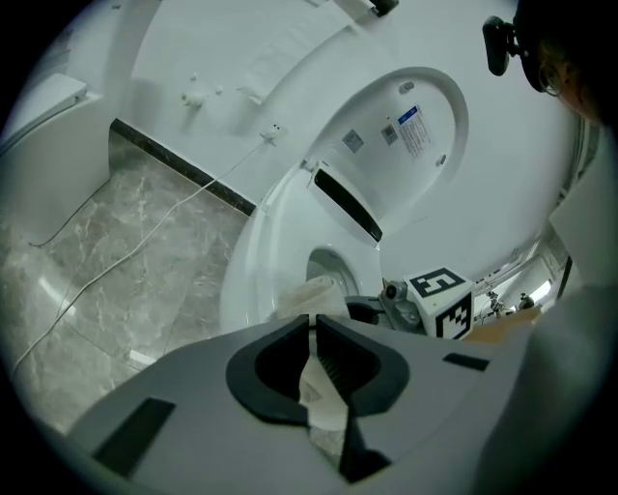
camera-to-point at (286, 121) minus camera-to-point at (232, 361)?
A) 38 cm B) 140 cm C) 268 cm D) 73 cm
A
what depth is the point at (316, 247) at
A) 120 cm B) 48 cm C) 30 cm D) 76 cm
C
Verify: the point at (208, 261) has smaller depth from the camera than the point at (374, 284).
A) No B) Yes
A
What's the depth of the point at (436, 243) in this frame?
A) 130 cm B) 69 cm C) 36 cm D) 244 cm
C
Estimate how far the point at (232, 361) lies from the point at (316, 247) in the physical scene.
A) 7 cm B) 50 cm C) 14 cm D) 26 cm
D
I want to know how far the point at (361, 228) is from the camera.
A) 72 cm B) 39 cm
B
